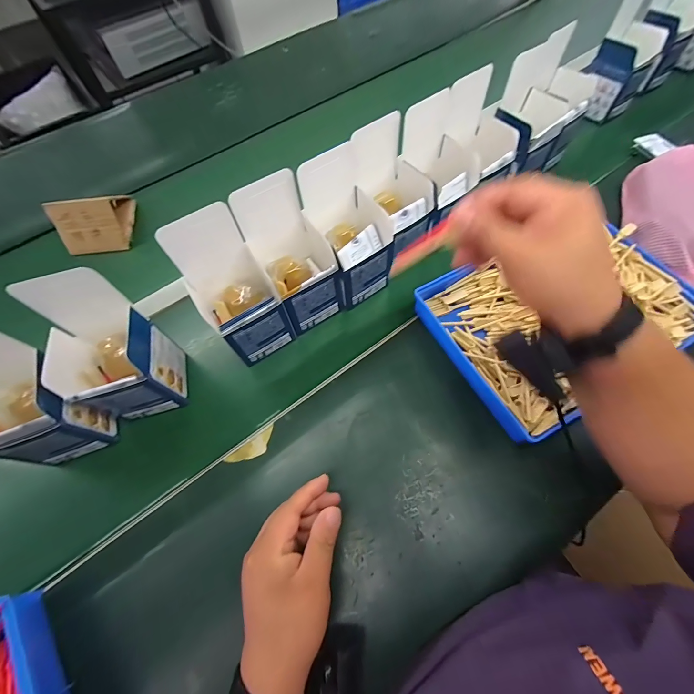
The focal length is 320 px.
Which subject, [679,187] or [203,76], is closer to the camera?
[679,187]

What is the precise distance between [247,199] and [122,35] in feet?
6.42

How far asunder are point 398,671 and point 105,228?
716mm

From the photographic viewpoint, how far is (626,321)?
0.741 feet

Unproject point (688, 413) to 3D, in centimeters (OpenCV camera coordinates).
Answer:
(25.3, 5.0, 23.5)

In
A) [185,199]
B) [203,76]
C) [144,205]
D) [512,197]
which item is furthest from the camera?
[203,76]

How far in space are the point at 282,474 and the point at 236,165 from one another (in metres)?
0.70

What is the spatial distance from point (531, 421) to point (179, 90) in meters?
1.02

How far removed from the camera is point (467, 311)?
450 millimetres

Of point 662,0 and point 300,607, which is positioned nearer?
point 300,607

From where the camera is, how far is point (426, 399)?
1.306 ft

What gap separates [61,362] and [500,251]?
0.45m

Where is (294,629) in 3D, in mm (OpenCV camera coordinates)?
(-39, 210, 237)

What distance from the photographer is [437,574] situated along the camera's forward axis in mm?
325

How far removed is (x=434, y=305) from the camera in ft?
1.49

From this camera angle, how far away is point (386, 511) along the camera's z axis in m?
0.36

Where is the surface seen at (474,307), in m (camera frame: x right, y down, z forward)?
(0.180, -0.055, 0.446)

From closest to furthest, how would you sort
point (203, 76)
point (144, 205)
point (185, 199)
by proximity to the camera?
point (144, 205)
point (185, 199)
point (203, 76)

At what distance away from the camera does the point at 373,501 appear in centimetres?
36.2

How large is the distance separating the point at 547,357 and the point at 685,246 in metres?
0.37

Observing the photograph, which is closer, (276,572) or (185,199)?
(276,572)

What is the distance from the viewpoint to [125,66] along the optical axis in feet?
5.13

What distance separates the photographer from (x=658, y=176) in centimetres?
48.1
